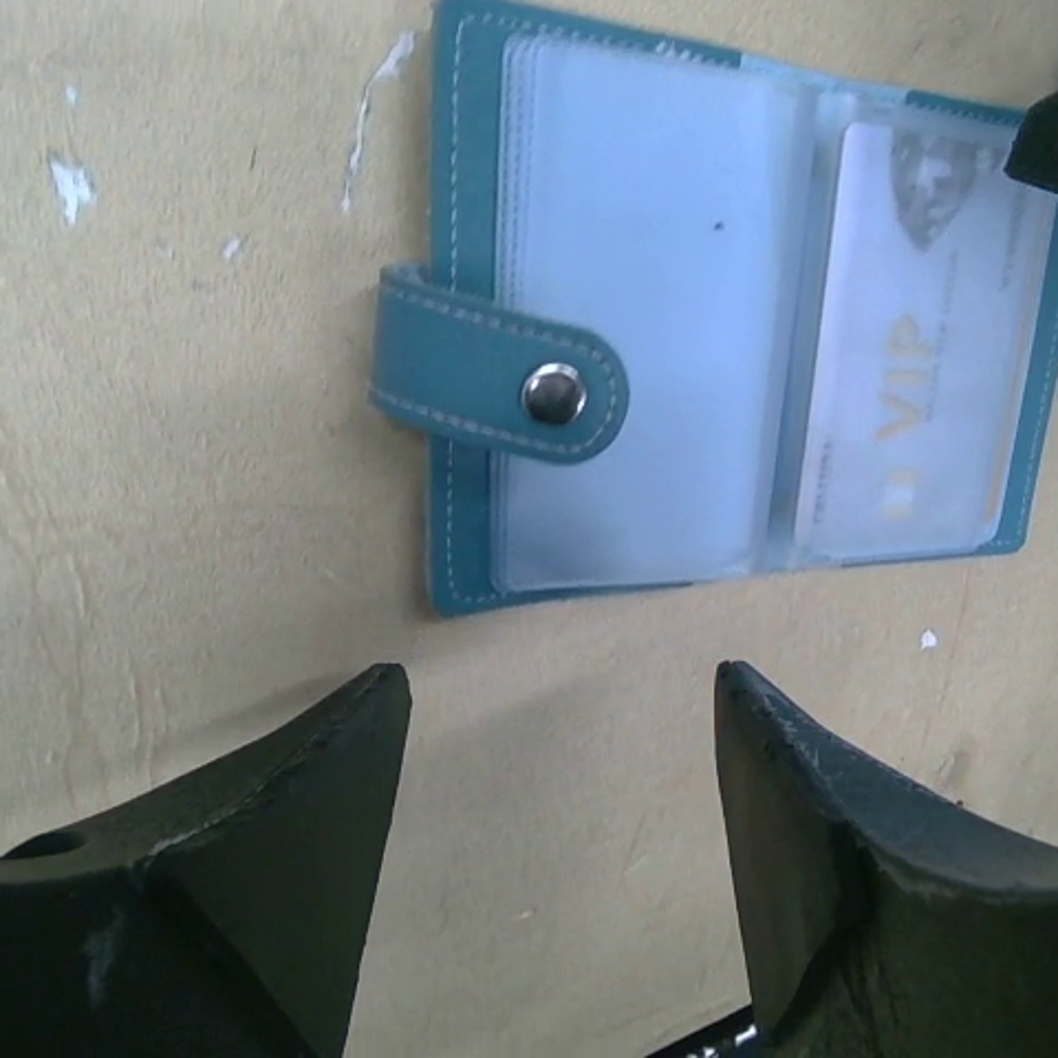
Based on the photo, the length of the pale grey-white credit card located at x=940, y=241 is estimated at four inches.
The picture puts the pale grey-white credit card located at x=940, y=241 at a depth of seven inches.
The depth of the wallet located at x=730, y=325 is seven inches.
